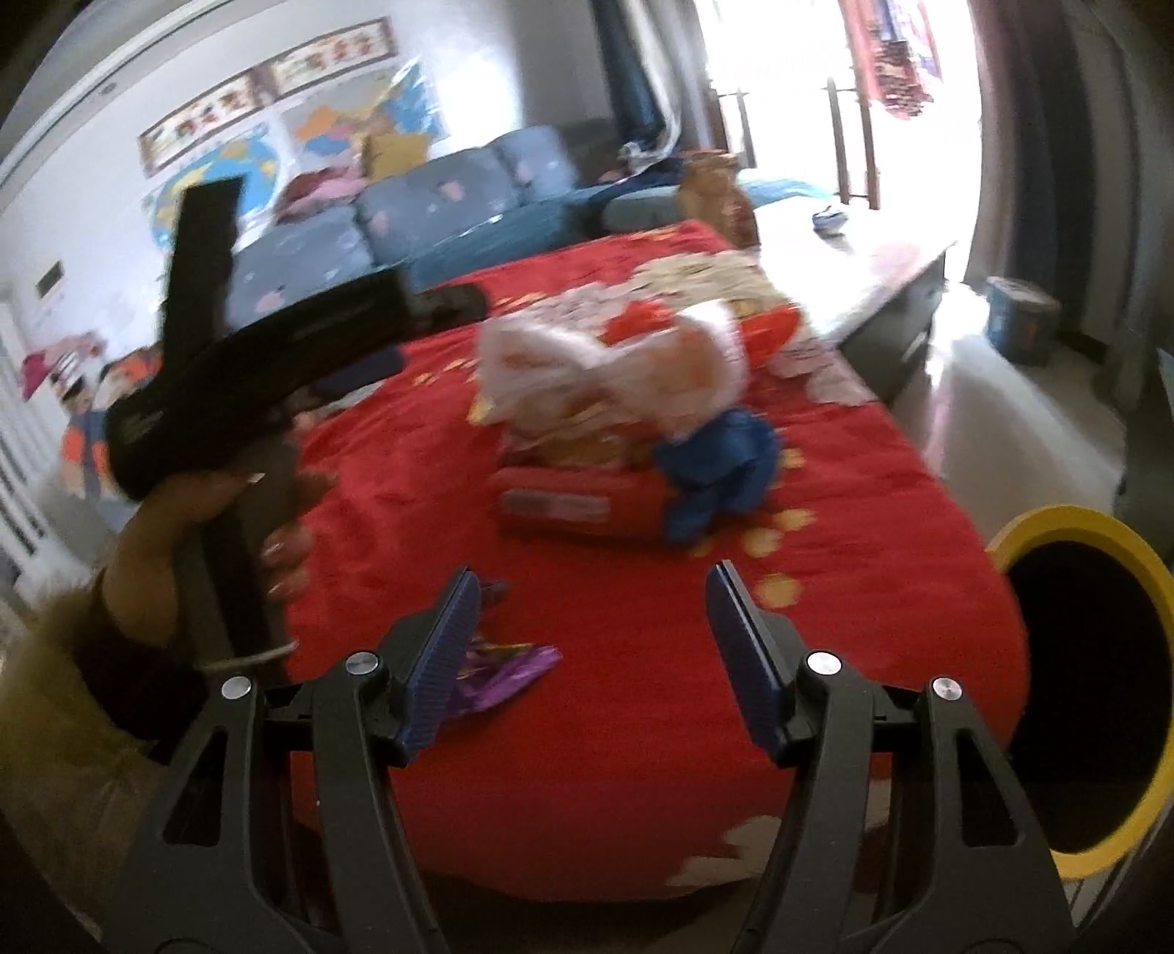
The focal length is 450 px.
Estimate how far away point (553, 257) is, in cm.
70.1
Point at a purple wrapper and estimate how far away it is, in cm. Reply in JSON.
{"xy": [500, 672], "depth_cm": 16.9}
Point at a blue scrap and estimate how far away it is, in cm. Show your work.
Position in the image: (716, 470)
Opposite edges: (695, 432), (734, 515)
Apparent size = √((734 − 695)² + (515 − 432)²) = 92 px
True size ≈ 4.5 cm
Depth = focal length × true size ÷ apparent size = 450 × 4.5 ÷ 92 = 22.0 cm
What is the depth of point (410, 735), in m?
0.063
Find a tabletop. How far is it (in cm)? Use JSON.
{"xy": [866, 272], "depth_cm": 78.7}
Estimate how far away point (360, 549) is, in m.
0.263
